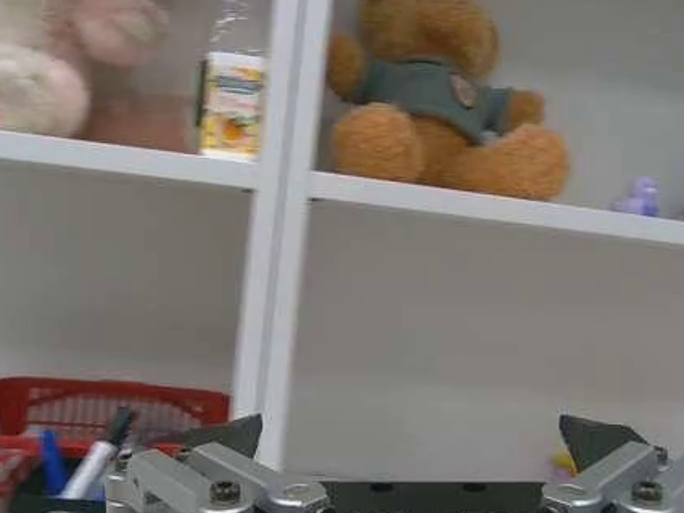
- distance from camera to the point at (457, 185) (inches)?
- I'd say 21.5 inches.
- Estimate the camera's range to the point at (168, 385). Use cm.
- Somewhere near 68.9 centimeters.
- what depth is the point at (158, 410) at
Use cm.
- That's 67.8 centimeters.
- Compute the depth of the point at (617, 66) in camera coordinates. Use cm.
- It's about 71.2 centimeters away.
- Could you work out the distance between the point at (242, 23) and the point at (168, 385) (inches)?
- It's about 15.0 inches.
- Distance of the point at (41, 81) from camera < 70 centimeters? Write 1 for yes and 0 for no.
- 1
